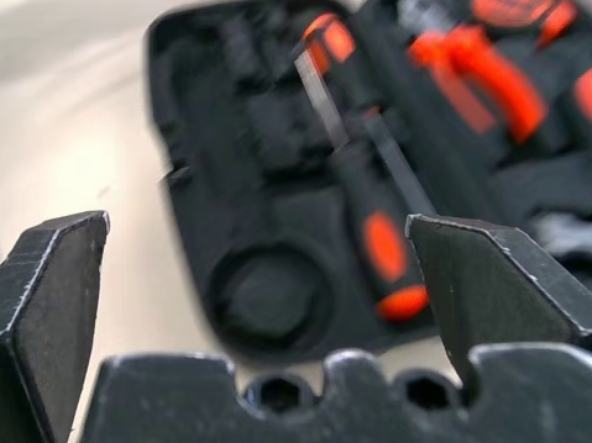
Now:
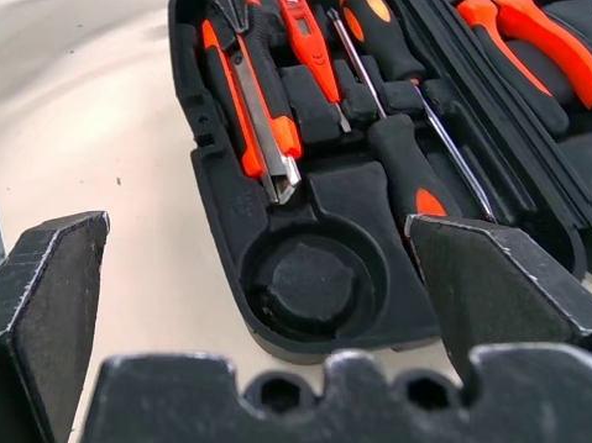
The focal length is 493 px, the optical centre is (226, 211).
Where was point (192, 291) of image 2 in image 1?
[164, 305]
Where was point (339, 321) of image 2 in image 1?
[295, 334]
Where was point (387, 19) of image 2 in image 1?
[350, 51]
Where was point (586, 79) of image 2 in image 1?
[524, 113]
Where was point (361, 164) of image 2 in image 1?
[319, 190]
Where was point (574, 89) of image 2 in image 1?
[513, 122]
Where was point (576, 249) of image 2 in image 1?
hidden
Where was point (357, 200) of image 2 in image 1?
[314, 223]
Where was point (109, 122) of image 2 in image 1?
[92, 145]
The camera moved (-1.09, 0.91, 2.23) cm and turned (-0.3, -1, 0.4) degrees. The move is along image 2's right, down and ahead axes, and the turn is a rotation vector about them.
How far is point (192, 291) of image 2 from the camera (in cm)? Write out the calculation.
In image 1: (164, 305)
Lens distortion: small
Without the rotation = (164, 305) rotated by (0.3, 1, -0.4) degrees = (173, 303)
Parallax in x = 173 - 192 = -19 px
Pixels from centre = 173 - 226 = -53 px
Depth = (focal length * move right - pixels from centre * move ahead) / parallax = (493 * (-1.09) - (-53) * 2.23) / (-19) = (-537.37 - (-118.19)) / (-19) = -419.18 / (-19) = 22.1 cm
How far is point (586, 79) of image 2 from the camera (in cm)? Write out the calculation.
In image 1: (524, 113)
Lens distortion: small
Without the rotation = (524, 113) rotated by (0.3, 1, -0.4) degrees = (535, 107)
Parallax in x = 535 - 586 = -51 px
Pixels from centre = 535 - 226 = 309 px
Depth = (focal length * move right - pixels from centre * move ahead) / parallax = (493 * (-1.09) - 309 * 2.23) / (-51) = (-537.37 - 689.07) / (-51) = -1226.44 / (-51) = 24.0 cm
